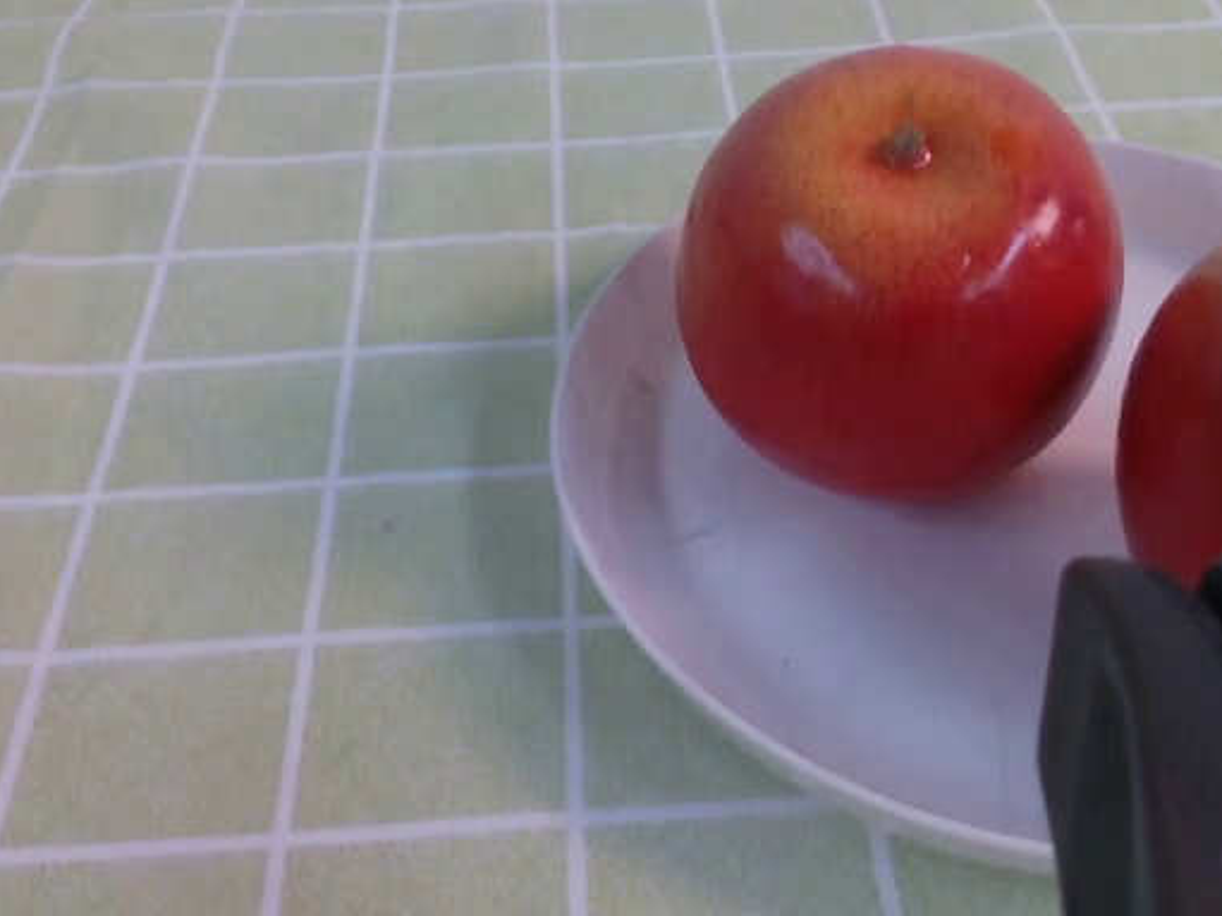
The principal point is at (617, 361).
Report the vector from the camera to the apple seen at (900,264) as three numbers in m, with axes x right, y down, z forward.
(0.046, -0.016, 0.232)
